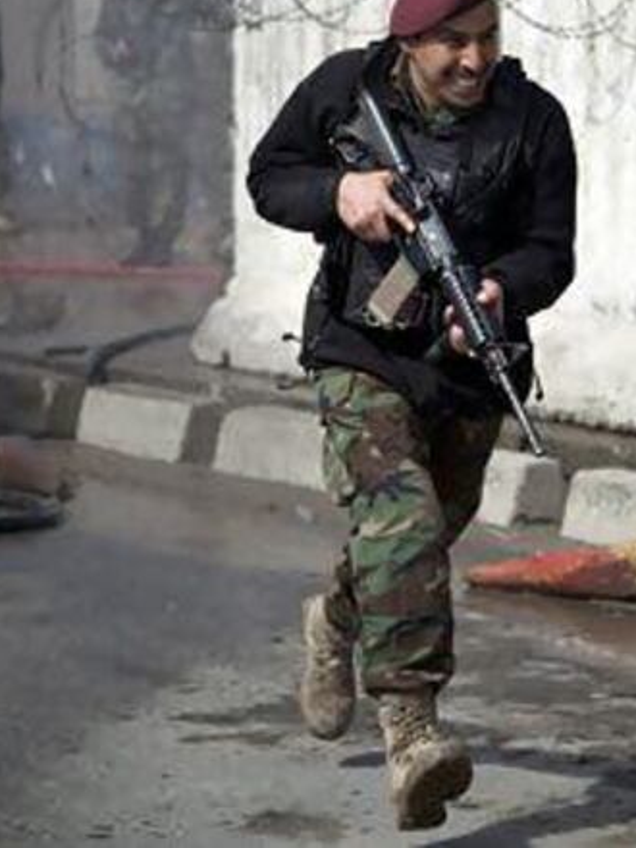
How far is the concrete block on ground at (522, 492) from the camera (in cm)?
939.1
